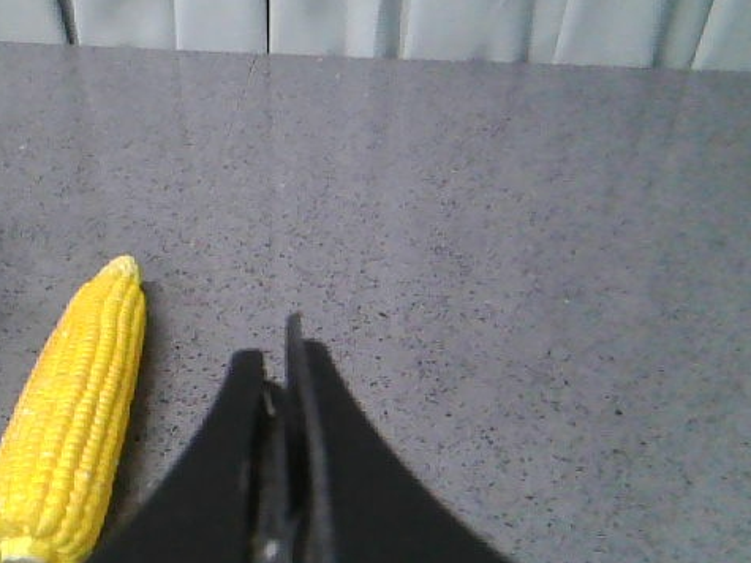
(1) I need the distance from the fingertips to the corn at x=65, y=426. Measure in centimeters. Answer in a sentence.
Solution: I estimate 23.4 centimeters.
